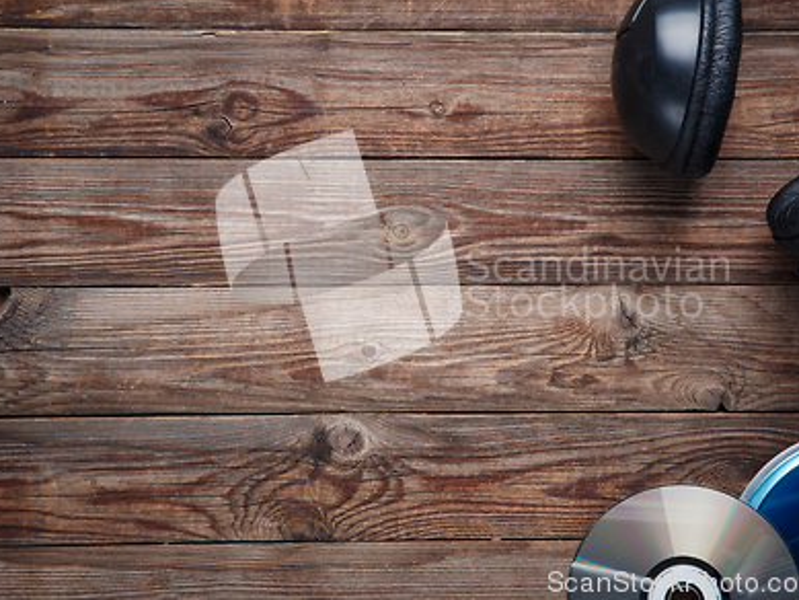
distance between the headphone ear cup at 711,83 and the compact disc at 682,551: 23.6 centimetres
est. length of the compact disc at 682,551: 10.7 centimetres
